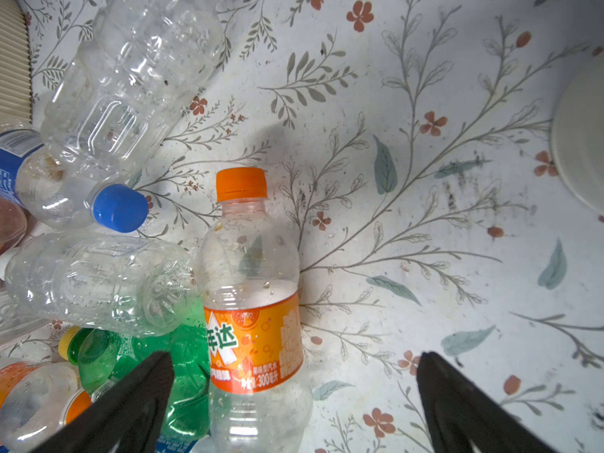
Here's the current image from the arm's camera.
Question: After a horizontal mirror of the image, is the green bottle seen at [105, 354] found to the left or right of the orange-label bottle seen at [254, 338]?
Answer: Right

Question: Suppose the green bottle seen at [105, 354] is moved to where the orange-label bottle seen at [254, 338] now sits. Which way does it go in the image, right or left?
Answer: Right

Question: If the green bottle seen at [105, 354] is ranked as more distant from the camera than the orange-label bottle seen at [254, 338], is that ranking wrong or correct?
Answer: Correct

